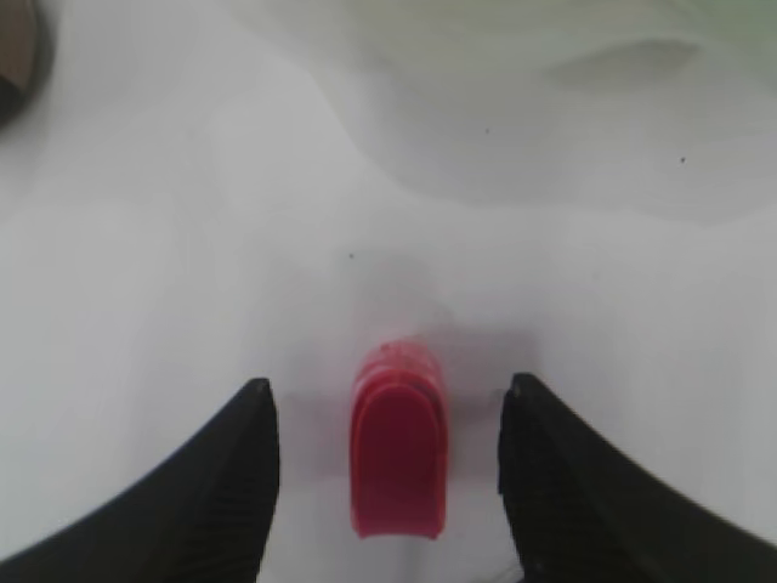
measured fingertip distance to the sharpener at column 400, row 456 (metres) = 0.013
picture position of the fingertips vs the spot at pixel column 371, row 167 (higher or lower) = lower
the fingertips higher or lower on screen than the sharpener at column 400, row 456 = higher
